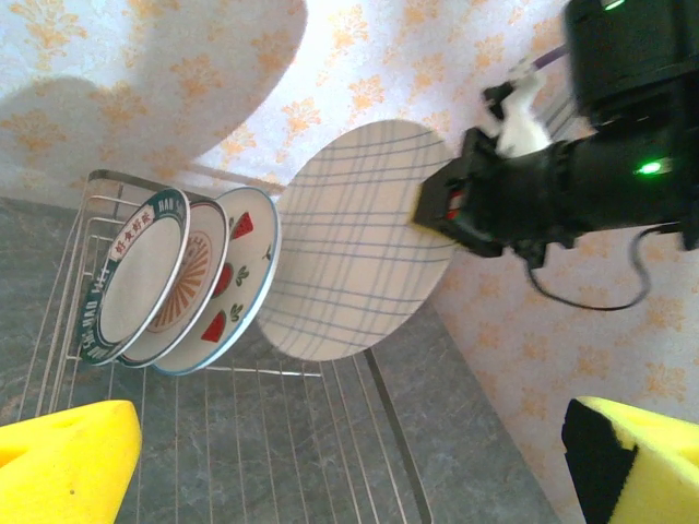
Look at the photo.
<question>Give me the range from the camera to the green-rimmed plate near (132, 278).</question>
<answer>Approximately 43.0 centimeters.</answer>
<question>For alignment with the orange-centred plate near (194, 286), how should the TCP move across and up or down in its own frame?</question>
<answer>Left: 13.7 centimeters, down: 11.2 centimeters.</answer>
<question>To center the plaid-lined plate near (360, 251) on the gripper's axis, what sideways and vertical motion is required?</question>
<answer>Right: 0.9 centimeters, down: 8.5 centimeters.</answer>
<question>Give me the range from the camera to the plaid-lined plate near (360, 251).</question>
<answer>Approximately 38.0 centimeters.</answer>
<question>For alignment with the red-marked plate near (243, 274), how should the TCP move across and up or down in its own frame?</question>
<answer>Left: 10.3 centimeters, down: 11.9 centimeters.</answer>
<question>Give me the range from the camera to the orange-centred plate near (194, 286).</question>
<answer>Approximately 37.9 centimeters.</answer>
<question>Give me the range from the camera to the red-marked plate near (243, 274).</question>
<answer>Approximately 41.4 centimeters.</answer>
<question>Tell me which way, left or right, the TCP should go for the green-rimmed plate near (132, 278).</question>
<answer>Left.</answer>
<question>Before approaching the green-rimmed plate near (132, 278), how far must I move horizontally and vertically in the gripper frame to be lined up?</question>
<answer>Left: 21.9 centimeters, down: 13.0 centimeters.</answer>
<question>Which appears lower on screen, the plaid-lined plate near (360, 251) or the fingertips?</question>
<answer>The fingertips.</answer>
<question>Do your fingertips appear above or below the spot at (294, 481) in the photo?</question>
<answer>Above.</answer>
